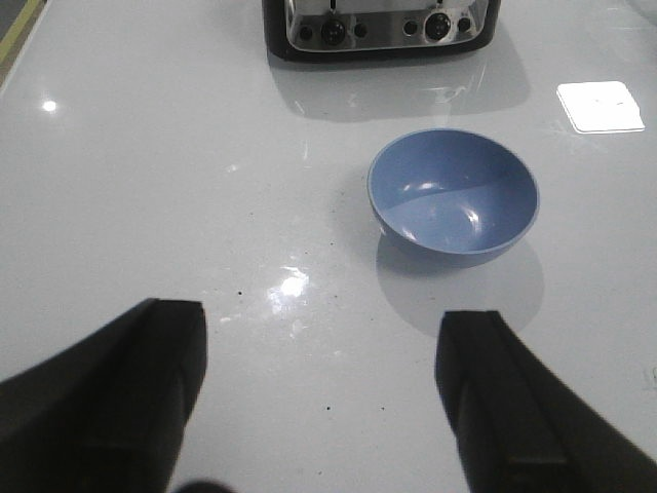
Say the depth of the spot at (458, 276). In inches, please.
Roughly 16.4 in.
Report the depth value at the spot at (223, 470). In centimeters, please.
Roughly 32.9 cm.
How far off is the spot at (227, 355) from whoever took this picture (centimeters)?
Roughly 37.7 cm.
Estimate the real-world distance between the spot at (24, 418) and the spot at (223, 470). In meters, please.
Roughly 0.295 m.
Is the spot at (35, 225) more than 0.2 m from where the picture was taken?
Yep.
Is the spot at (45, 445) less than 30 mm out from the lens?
Nope.
